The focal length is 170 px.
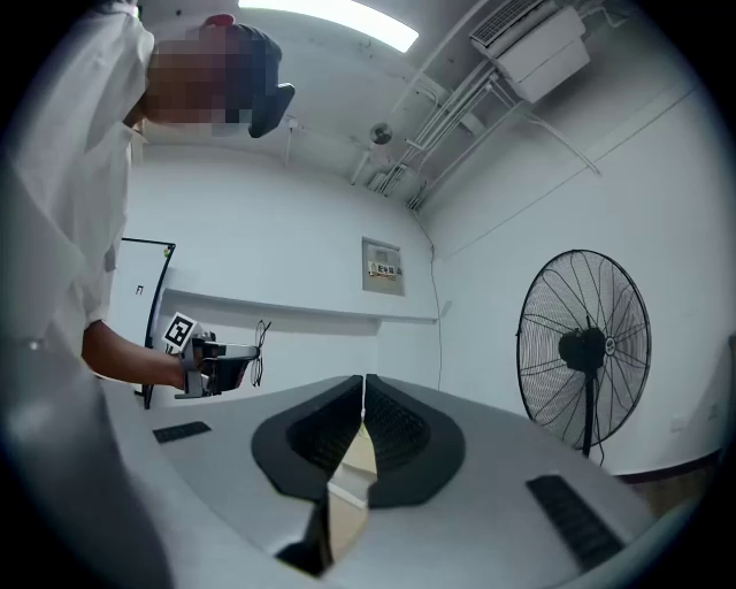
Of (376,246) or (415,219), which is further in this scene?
(415,219)

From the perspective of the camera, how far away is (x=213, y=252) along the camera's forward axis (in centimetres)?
100.8

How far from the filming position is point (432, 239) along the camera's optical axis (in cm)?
206.5

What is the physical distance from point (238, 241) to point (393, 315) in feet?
4.631

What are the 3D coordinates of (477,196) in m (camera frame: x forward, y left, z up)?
(1.525, -1.134, 1.034)

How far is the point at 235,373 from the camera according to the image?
0.281 m

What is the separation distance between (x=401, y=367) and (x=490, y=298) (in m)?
0.995

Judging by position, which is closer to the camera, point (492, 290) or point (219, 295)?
point (219, 295)

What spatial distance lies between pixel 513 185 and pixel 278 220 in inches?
83.86

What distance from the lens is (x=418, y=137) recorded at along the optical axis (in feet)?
4.681

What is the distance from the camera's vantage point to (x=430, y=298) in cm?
179.7

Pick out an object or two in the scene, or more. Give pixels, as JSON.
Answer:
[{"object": "standing fan", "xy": [581, 346]}]

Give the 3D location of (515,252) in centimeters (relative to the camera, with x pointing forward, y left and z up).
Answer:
(118.8, -121.5, 34.9)

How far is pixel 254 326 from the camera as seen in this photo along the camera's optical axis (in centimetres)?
113.9

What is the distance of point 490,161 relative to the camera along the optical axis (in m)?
1.352

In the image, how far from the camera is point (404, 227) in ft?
6.641

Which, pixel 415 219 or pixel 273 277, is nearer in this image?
pixel 273 277

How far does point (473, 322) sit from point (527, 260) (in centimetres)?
71.7
